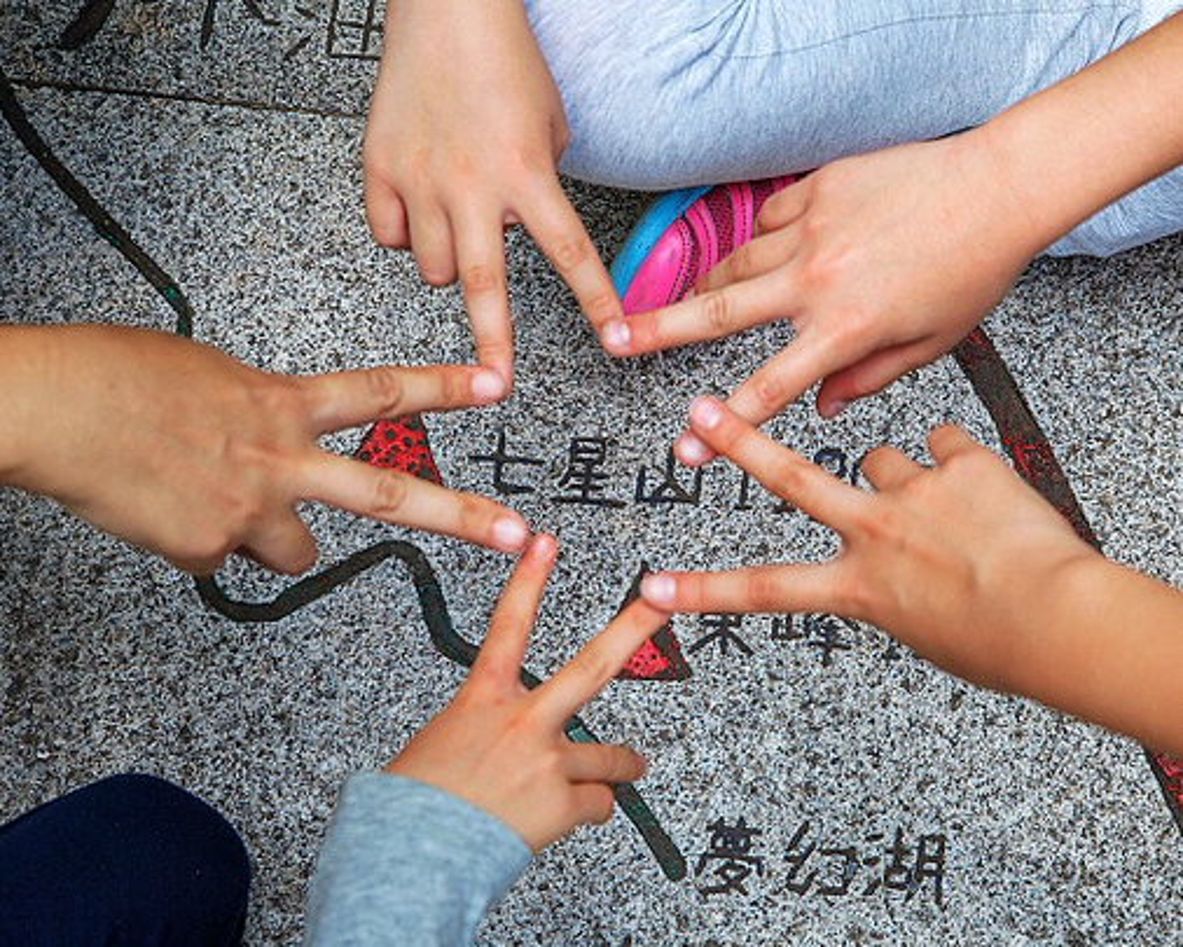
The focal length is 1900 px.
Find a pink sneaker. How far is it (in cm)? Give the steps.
Pixel: (686, 239)
Endpoints: (618, 293), (800, 176)
Size in the image = √((800 − 618)² + (293 − 176)²) = 216 px
Actual size ≈ 8.6 cm
Depth = focal length × actual size ÷ size in the image = 1900 × 8.6 ÷ 216 = 75.6 cm
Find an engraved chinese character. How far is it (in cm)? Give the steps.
Pixel: (730, 859)
Endpoints: (718, 892), (742, 817)
Size in the image = √((742 − 718)² + (892 − 817)²) = 79 px
Actual size ≈ 3.1 cm
Depth = focal length × actual size ÷ size in the image = 1900 × 3.1 ÷ 79 = 74.6 cm
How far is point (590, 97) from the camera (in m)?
0.698
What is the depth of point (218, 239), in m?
0.796
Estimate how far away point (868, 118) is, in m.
0.717
